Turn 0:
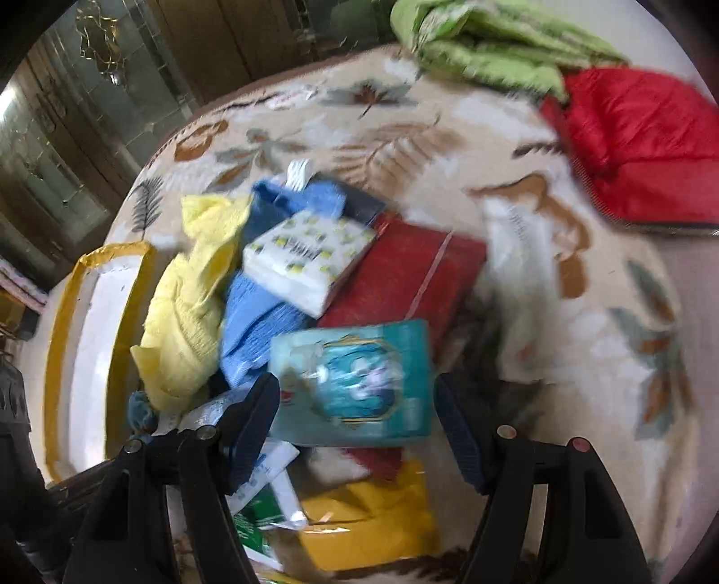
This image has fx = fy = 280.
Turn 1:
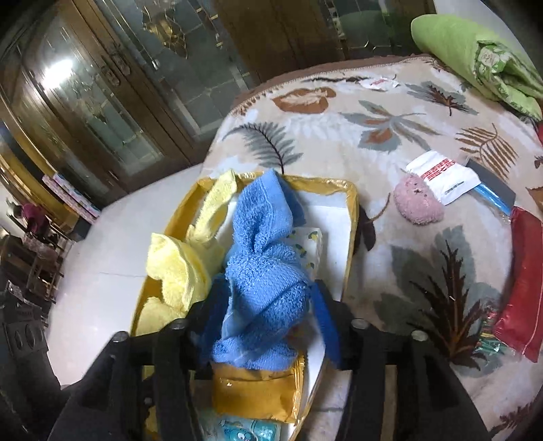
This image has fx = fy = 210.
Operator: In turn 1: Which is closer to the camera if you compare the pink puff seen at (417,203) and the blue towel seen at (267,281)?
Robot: The blue towel.
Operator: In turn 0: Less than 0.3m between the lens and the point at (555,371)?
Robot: Yes.
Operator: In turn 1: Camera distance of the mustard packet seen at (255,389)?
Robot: 0.119m.
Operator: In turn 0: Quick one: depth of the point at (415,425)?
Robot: 0.107m.
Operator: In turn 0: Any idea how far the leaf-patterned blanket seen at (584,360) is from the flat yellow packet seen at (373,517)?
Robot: 0.169m.
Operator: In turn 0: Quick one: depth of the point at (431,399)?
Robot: 0.111m.
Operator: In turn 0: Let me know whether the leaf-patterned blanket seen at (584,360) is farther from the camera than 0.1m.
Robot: Yes.
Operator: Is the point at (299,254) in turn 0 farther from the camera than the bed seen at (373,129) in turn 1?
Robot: No.
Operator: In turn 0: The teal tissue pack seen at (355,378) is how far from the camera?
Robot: 0.119m.
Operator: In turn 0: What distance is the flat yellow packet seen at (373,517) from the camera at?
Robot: 0.110m.
